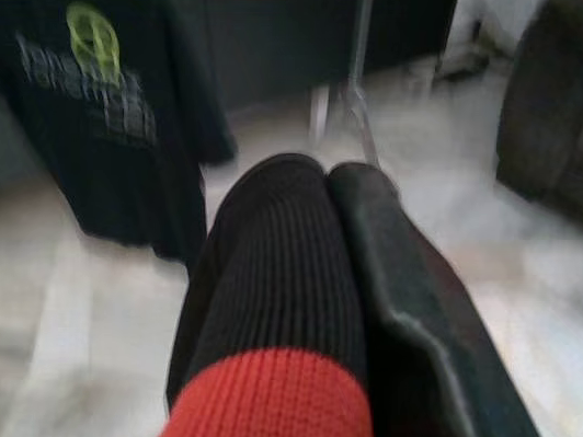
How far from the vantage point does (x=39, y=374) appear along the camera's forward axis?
0.848m

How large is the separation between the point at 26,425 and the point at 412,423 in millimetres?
923

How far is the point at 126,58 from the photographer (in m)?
0.516

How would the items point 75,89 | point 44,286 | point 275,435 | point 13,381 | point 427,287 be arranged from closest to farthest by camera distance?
1. point 275,435
2. point 427,287
3. point 75,89
4. point 13,381
5. point 44,286

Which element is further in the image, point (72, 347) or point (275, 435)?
point (72, 347)

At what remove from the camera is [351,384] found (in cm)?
8.3

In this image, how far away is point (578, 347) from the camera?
0.906 metres

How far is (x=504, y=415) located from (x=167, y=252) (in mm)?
813

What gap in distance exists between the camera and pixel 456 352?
94 mm

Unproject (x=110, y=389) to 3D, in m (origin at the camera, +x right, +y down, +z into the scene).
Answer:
(-0.345, 0.325, 0.830)

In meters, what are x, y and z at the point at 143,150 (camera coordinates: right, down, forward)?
(-0.212, -0.097, 0.625)

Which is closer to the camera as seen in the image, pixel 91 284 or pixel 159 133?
pixel 159 133

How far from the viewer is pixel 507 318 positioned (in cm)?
95.0

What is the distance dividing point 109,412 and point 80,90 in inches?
22.67

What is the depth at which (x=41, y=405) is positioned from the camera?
808mm

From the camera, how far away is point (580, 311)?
38.05 inches

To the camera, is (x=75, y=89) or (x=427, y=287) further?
(x=75, y=89)

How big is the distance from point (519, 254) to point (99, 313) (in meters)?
0.969

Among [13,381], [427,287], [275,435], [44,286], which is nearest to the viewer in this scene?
[275,435]

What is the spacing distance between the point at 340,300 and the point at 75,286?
1.038 meters

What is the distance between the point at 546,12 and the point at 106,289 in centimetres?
113.6

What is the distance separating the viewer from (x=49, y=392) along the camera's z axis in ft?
2.709

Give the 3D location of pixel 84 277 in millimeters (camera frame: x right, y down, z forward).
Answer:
(-480, 137, 1012)
